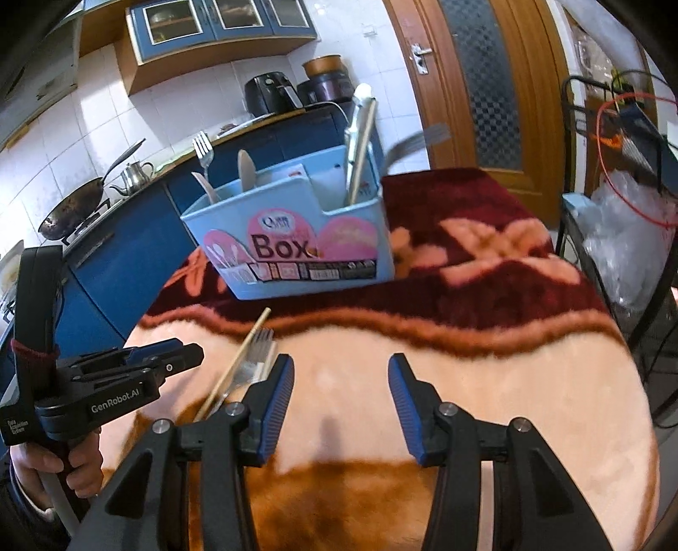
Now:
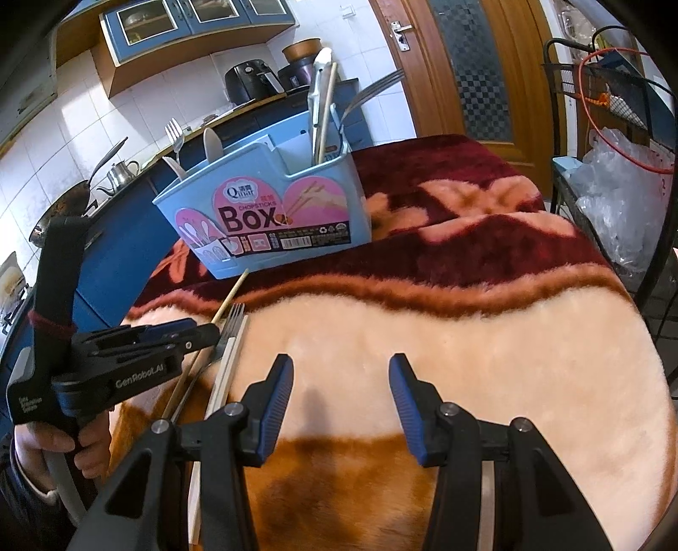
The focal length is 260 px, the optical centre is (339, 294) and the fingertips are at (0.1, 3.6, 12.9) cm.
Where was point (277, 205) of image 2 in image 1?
[311, 238]
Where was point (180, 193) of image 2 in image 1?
[212, 214]
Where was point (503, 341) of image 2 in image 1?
[512, 381]
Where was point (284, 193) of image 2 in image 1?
[320, 229]
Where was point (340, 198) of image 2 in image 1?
[372, 238]
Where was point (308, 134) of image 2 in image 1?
[342, 169]
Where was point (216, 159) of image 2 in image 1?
[253, 186]
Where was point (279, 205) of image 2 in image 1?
[313, 239]
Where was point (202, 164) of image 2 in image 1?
[234, 186]
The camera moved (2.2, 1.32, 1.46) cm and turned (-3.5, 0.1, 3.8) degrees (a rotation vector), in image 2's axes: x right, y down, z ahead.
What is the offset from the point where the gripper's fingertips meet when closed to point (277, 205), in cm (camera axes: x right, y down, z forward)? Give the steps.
Match in image 1: (311, 238)
Lens distortion: too large to triangulate
Estimated depth: about 19.2 cm
Right of the camera: about -4.9 cm
Down from the camera: about -7.0 cm
Offset = (right, down, depth) - fingertips = (-4.9, -7.0, 19.2) - (0.1, 3.6, 12.9) = (-5.0, -10.6, 6.3) cm
Between the fingers? no
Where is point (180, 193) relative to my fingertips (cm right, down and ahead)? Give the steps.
Match in image 1: (212, 214)
Lens distortion: too large to triangulate
Estimated depth: about 18.4 cm
Right of the camera: about -14.0 cm
Down from the camera: about -8.9 cm
Offset = (right, down, depth) - fingertips = (-14.0, -8.9, 18.4) - (0.1, 3.6, 12.9) = (-14.1, -12.5, 5.5) cm
Between the fingers? no
